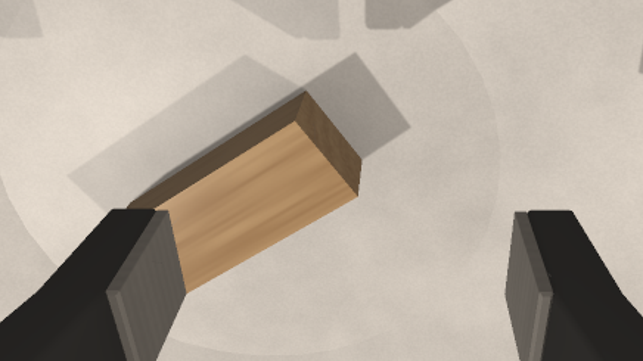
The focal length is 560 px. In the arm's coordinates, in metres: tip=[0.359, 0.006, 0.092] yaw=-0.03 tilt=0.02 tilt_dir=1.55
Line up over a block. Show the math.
Block: pixel (257, 189)
Where the gripper would land: (362, 115)
Error right in the picture: about -0.027 m
Error up in the picture: about -0.013 m
Picture right, in the arm's axes = (cos(yaw), sin(yaw)) = (cos(-0.03), sin(-0.03)) = (1.000, -0.030)
Picture up, in the arm's axes = (-sin(yaw), cos(yaw)) = (0.030, 1.000)
Move = error right * picture right + error up * picture up = -0.027 * (1.000, -0.030) + (-0.013) * (0.030, 1.000) = (-0.027, -0.012) m
New position = tip + move = (0.359, 0.006) + (-0.027, -0.012) = (0.332, -0.006) m
Length of the move = sqrt((-0.027)^2 + (-0.012)^2) = 0.030 m
Lined up to begin with (within 0.02 m)? 0.030 >= 0.02, so no
